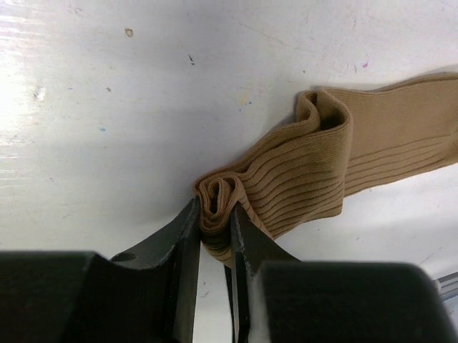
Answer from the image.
If the hand keeps moving straight where it points, how far until the fingertips are level with the tan-brown fabric sock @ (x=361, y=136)?
(A) 2.8 centimetres
(B) 0.9 centimetres
(C) 4.9 centimetres
(D) 1.6 centimetres
C
Estimate the left/right move needed to align the gripper with the tan-brown fabric sock.
(A) right by 8.9 centimetres
(B) left by 8.9 centimetres
A
